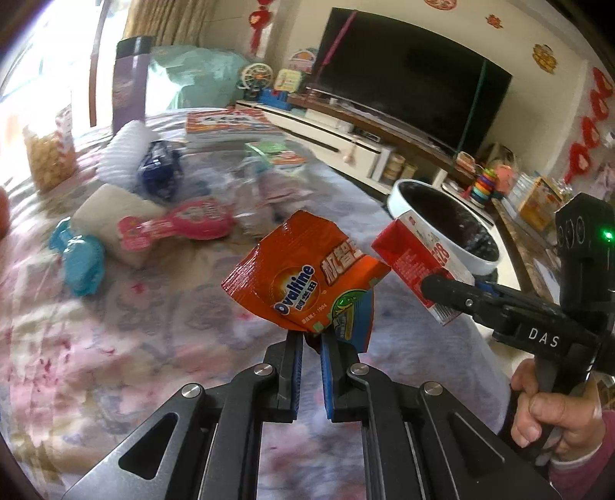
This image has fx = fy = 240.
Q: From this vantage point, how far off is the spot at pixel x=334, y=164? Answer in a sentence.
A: The range from the camera to the spot at pixel x=334, y=164 is 1.353 m.
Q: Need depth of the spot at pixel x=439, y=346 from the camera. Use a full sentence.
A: The distance between the camera and the spot at pixel x=439, y=346 comes out to 0.168 m.
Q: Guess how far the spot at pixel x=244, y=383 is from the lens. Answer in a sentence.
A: The range from the camera to the spot at pixel x=244, y=383 is 0.071 m.
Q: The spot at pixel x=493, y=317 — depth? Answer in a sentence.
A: The estimated depth of the spot at pixel x=493, y=317 from the camera is 0.093 m.
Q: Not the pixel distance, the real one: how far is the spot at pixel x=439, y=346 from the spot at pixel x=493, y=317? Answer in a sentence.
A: The Euclidean distance from the spot at pixel x=439, y=346 to the spot at pixel x=493, y=317 measures 0.086 m.
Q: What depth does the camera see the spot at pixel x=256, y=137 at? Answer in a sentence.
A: The camera is separated from the spot at pixel x=256, y=137 by 0.315 m.
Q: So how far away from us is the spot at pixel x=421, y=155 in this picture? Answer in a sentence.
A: Measured from the camera, the spot at pixel x=421, y=155 is 1.107 m away.
